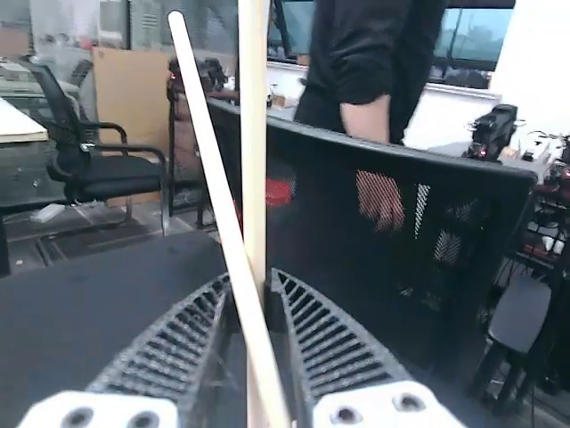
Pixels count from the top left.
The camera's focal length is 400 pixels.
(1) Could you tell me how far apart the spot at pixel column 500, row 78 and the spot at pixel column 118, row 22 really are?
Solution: That's roughly 6.8 feet.
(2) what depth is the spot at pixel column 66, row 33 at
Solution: Its depth is about 7.6 feet.
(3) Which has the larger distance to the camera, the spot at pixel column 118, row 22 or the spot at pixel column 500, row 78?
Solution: The spot at pixel column 118, row 22, by depth.
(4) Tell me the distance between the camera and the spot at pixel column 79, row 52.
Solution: It's 7.7 feet away.
